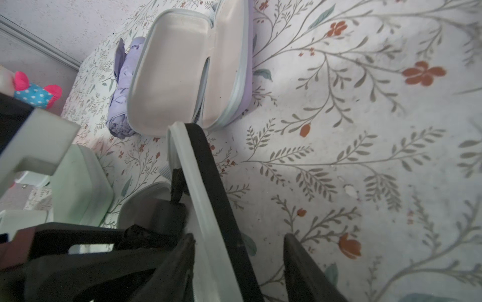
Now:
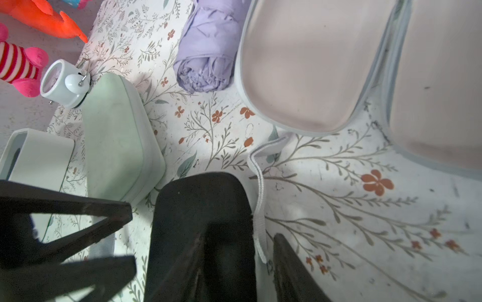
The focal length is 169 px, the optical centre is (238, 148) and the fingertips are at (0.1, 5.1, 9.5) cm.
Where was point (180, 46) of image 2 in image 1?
[109, 113]
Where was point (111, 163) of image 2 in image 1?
[70, 198]
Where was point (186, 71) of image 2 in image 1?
[114, 125]
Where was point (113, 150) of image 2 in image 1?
[71, 190]
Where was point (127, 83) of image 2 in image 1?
[84, 148]
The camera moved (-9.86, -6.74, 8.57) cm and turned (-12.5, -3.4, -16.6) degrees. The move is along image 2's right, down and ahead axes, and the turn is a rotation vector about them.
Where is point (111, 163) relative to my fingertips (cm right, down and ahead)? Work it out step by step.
Match in image 1: (70, 198)
Lens distortion: small, but non-square pixels can throw off triangulation
Depth by eye ≈ 16.4 cm
Right of the camera = (x - centre x) × depth / focal length = (111 - 238) × 16.4 / 169 = -12.3 cm
Down from the camera = (y - centre y) × depth / focal length = (163 - 148) × 16.4 / 169 = 1.5 cm
From the fingertips = (right, down, depth) - fingertips = (-12.3, 1.5, 16.4) - (0.1, 5.1, 9.5) = (-12.4, -3.6, 6.9) cm
Between the fingers? no
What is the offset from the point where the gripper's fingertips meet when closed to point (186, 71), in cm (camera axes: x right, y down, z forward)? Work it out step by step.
Match in image 1: (114, 125)
Lens distortion: small
Without the rotation = (114, 125) rotated by (12.5, 3.4, 16.6) degrees = (137, 53)
Parallax in x = 137 - 186 = -49 px
Pixels from centre = 137 - 238 = -101 px
Depth = (focal length × move right - pixels from centre × move ahead) / parallax = (169 × (-9.86) - (-101) × 8.57) / (-49) = (-1666.34 - (-865.57)) / (-49) = -800.77 / (-49) = 16.3 cm
Right of the camera ≈ -5.1 cm
Down from the camera ≈ -7.0 cm
From the fingertips = (right, down, depth) - fingertips = (-5.1, -7.0, 16.3) - (0.1, 5.1, 9.5) = (-5.2, -12.1, 6.8) cm
Between the fingers? no
